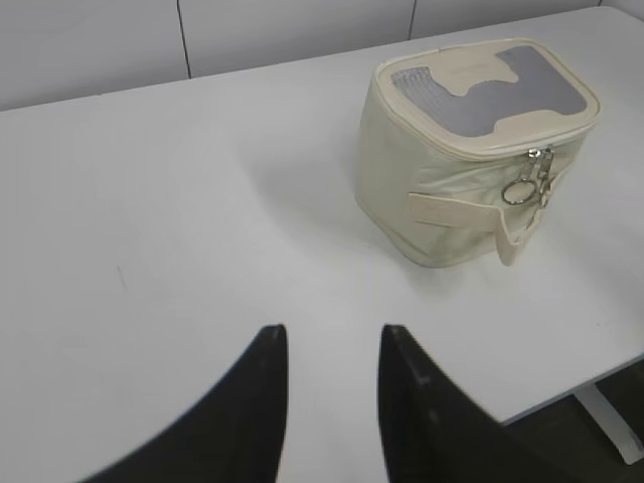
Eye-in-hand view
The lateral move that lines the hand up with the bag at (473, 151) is 10.8 cm to the right.
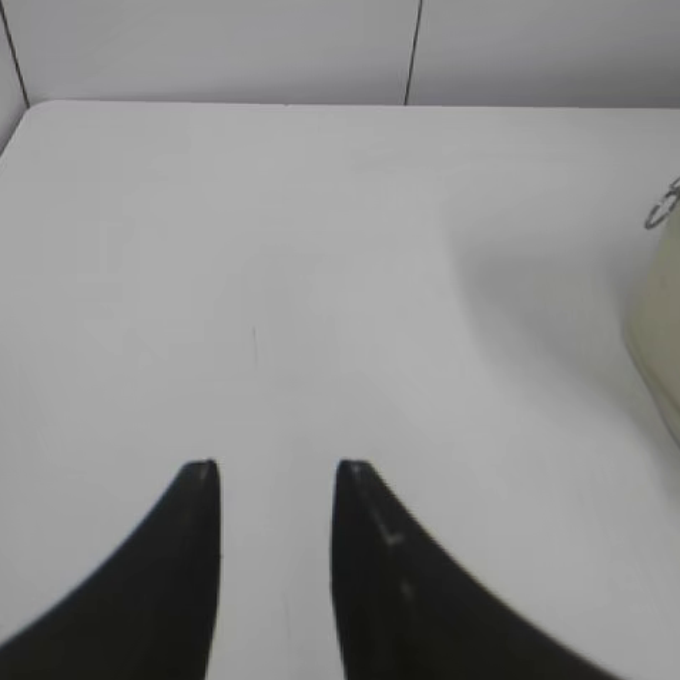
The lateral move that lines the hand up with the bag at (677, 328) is 23.2 cm to the right.
